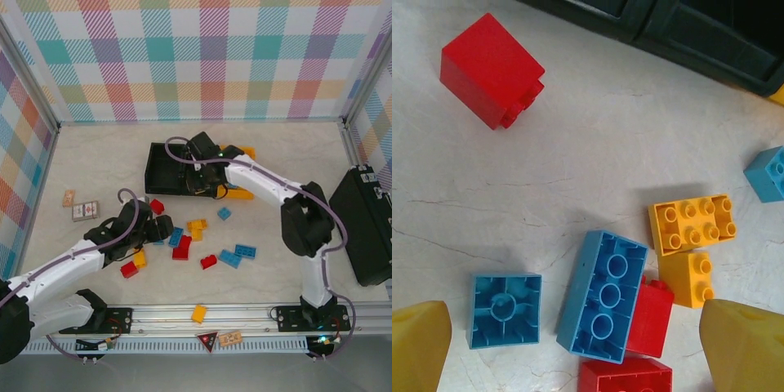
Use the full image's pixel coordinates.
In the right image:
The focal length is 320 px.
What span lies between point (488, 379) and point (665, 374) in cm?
9.5

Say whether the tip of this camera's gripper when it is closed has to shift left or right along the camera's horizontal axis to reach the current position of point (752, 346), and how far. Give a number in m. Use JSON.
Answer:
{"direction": "right", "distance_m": 0.039}

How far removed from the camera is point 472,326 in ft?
0.452

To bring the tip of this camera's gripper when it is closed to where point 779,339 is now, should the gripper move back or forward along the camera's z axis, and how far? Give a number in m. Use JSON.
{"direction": "back", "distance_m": 0.023}

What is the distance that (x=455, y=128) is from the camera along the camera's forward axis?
0.167 m

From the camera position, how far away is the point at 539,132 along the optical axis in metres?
0.188

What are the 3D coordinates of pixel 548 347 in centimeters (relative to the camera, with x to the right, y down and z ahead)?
(-2.2, 8.3, 17.4)

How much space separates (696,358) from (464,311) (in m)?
0.156

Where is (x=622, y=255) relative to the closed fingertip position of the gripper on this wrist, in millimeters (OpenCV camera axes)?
(23, -3, 84)

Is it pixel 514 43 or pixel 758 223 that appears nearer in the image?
pixel 514 43

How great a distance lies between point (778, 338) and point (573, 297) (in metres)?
0.116

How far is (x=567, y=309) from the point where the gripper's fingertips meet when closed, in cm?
8.5

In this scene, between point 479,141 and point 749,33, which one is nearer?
point 479,141

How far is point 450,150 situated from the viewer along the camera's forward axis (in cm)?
16.5

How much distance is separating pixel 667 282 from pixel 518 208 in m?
0.104

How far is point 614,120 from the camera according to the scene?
0.699 feet

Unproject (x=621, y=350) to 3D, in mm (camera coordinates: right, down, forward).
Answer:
(17, 81, 168)

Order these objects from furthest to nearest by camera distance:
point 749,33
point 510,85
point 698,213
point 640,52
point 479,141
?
point 749,33 → point 640,52 → point 698,213 → point 479,141 → point 510,85

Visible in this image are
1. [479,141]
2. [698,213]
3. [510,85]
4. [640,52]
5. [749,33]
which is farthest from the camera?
[749,33]

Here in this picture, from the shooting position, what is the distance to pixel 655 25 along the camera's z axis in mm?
193

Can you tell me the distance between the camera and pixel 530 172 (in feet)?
0.599

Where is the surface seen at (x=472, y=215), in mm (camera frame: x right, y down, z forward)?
(-61, 11, 165)

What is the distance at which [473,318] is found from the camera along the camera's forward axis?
13.8 centimetres

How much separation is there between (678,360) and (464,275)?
0.148m

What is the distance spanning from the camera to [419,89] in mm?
162

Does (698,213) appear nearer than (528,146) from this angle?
No

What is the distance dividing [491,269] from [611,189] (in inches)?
3.45
